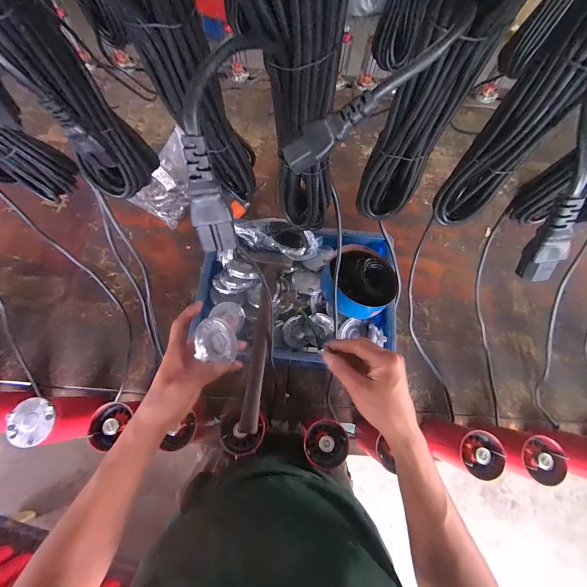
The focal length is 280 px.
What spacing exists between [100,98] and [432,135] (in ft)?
1.18

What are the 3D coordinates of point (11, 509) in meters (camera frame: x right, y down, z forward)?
(-1.227, 0.940, 1.229)

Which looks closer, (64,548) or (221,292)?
(64,548)

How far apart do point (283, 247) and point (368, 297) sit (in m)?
0.20

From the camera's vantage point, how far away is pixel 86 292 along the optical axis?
72.0 centimetres

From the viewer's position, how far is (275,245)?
577 mm

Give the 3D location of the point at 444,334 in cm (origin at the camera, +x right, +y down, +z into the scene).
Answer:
(38.6, 10.6, 72.3)

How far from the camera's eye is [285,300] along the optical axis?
1.903 feet

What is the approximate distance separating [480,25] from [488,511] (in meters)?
1.89

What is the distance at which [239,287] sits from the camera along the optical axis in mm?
587

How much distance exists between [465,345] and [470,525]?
1.32 metres

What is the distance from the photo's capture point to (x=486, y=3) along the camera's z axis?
7.41 inches

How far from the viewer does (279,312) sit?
1.928ft

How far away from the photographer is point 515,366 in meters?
0.72

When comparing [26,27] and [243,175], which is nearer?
[26,27]

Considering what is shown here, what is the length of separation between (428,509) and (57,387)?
2.522ft

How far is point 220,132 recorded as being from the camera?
1.070ft

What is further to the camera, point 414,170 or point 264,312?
point 264,312

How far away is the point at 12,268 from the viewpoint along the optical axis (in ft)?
2.45

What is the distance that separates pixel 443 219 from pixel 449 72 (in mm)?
215

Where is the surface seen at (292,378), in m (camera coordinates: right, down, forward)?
(-0.003, 0.203, 0.670)

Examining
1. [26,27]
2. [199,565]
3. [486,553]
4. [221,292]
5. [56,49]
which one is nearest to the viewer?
[26,27]

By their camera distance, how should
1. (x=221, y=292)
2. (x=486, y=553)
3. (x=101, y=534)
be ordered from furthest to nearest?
(x=486, y=553) → (x=221, y=292) → (x=101, y=534)
